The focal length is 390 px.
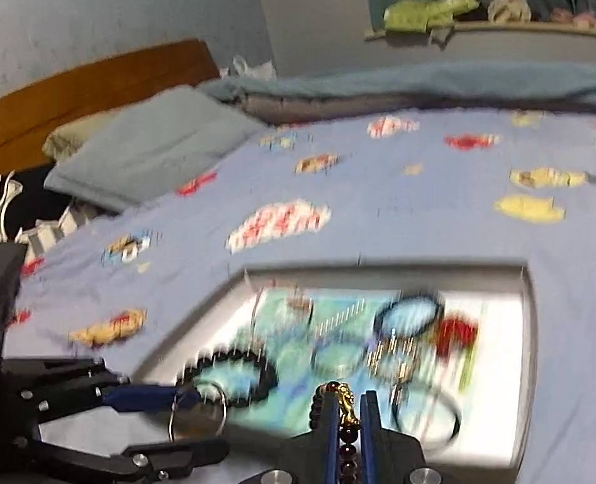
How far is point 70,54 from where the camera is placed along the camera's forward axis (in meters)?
1.263

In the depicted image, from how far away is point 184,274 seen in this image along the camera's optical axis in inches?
20.91

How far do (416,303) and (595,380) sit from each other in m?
0.166

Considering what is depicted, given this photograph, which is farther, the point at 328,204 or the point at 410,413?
the point at 328,204

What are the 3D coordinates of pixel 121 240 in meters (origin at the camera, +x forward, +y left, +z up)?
(0.740, 0.362, 0.016)

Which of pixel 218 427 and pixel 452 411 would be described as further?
pixel 218 427

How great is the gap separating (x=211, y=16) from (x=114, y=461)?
232.5cm

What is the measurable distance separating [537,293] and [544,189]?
0.271 meters

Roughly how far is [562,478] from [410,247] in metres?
0.311

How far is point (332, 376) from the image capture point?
0.894 ft

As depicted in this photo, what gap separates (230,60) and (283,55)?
0.525 metres

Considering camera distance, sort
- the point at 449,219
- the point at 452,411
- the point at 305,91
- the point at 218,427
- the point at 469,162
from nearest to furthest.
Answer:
the point at 452,411
the point at 218,427
the point at 449,219
the point at 469,162
the point at 305,91

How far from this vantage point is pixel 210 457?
0.562 ft

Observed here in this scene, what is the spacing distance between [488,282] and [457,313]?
4.0 centimetres

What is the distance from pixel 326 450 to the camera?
86mm

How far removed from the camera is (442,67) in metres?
1.119

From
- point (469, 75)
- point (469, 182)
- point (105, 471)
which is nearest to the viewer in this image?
point (105, 471)

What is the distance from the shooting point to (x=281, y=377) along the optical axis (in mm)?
288

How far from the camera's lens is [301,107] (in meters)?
1.332

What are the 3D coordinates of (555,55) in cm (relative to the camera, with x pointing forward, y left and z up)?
(166.6, -138.4, 115.5)

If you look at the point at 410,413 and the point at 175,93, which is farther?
the point at 175,93

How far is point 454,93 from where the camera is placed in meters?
1.090

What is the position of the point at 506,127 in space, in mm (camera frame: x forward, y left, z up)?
(833, -498, 305)
